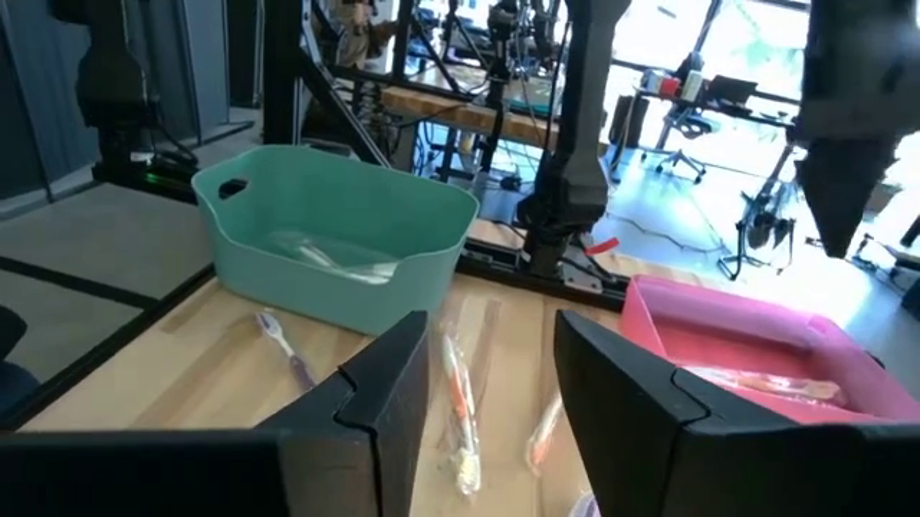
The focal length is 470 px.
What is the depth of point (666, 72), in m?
3.685
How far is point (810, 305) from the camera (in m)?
2.678
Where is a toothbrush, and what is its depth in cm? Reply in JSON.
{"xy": [269, 323], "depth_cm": 45.4}
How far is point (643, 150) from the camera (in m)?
4.586
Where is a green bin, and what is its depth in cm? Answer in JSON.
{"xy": [371, 214], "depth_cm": 59.3}
